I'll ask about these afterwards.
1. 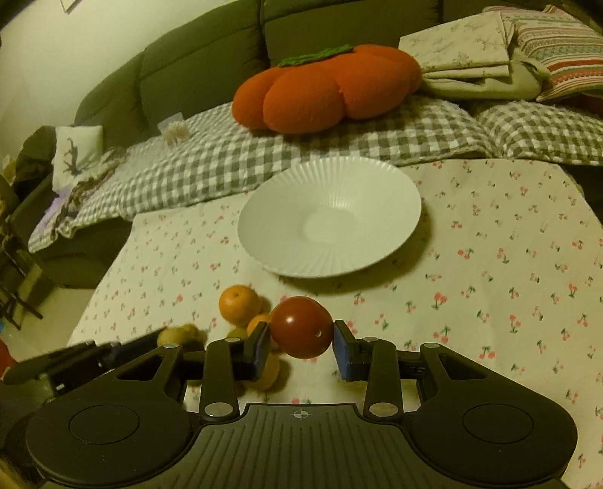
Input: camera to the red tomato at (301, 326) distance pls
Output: Roughly 126 mm.
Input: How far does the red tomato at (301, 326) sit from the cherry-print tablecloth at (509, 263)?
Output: Roughly 229 mm.
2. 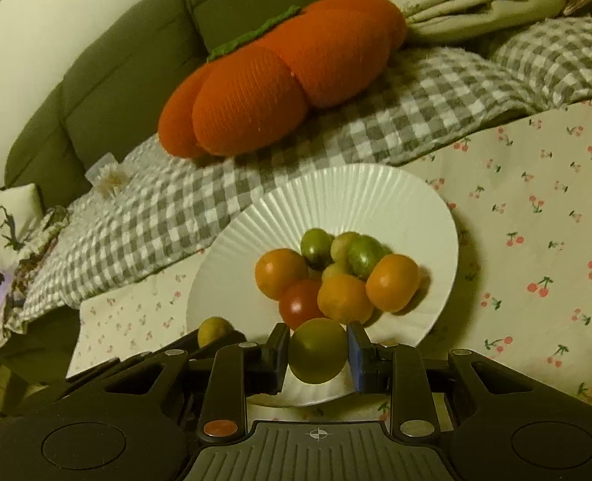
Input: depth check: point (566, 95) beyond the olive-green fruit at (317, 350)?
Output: Yes.
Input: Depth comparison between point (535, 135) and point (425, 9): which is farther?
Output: Point (425, 9).
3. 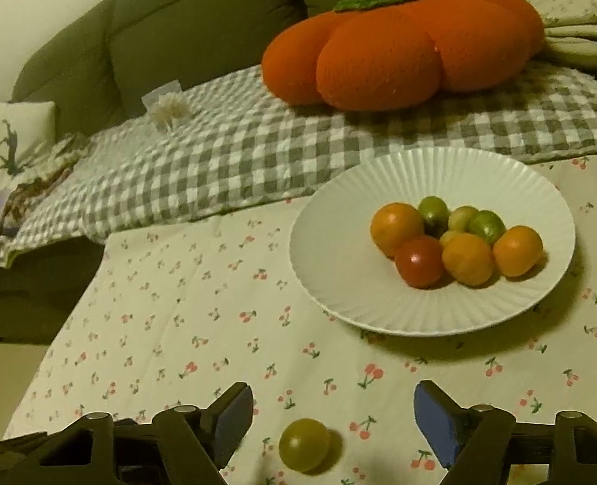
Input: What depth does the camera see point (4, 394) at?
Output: Roughly 915 mm.
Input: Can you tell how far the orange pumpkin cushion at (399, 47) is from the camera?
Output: Roughly 345 mm.
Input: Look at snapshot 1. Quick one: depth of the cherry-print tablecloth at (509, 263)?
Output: Roughly 224 mm.
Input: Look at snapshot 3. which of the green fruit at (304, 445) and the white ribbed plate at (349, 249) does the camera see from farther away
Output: The white ribbed plate.
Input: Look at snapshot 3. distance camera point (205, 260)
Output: Roughly 411 mm.
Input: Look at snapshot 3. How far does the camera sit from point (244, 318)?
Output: Roughly 323 mm.
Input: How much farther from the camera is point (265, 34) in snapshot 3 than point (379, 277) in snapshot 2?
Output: 653 mm.
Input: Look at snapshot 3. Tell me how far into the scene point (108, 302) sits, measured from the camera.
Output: Roughly 422 mm.
